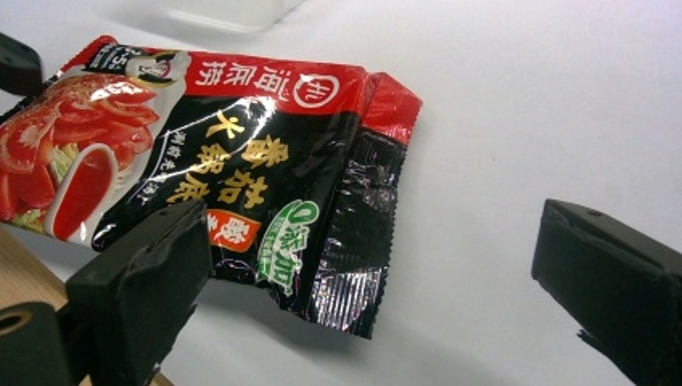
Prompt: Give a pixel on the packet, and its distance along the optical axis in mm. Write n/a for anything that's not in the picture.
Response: (242, 161), 176 mm

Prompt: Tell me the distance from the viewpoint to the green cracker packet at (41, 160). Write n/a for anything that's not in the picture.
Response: n/a

